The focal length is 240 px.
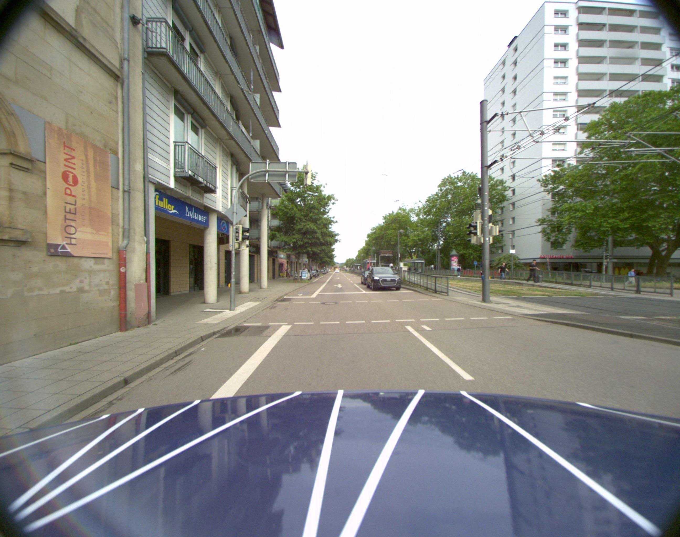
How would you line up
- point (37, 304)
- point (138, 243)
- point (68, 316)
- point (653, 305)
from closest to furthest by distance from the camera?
point (37, 304)
point (68, 316)
point (138, 243)
point (653, 305)

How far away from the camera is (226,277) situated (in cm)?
2031

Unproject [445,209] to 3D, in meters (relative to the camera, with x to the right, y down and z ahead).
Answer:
(21.76, -12.80, 49.69)

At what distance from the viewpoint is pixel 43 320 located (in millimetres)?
3911

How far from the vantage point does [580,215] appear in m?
25.8

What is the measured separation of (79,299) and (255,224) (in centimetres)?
2303

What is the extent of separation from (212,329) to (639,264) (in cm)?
6437

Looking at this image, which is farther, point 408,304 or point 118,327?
point 408,304

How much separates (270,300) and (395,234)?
53677mm

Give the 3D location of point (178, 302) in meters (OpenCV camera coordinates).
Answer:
(-7.48, 1.45, 10.92)

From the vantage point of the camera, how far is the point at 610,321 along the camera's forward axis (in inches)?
263

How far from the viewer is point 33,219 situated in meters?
3.80

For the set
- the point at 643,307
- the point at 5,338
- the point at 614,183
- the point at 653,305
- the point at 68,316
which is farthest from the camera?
the point at 614,183

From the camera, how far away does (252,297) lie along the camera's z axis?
12755mm

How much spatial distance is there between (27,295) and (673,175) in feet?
132

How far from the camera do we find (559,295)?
1296 cm

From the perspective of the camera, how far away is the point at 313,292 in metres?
16.5

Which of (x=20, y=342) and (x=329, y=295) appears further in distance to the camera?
(x=329, y=295)

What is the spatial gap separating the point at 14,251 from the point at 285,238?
22.9 meters

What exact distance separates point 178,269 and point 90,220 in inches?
387

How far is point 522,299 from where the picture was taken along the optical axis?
1136 cm

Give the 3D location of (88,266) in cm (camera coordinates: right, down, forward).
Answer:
(-489, -10, 463)

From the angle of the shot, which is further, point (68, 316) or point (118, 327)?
point (118, 327)
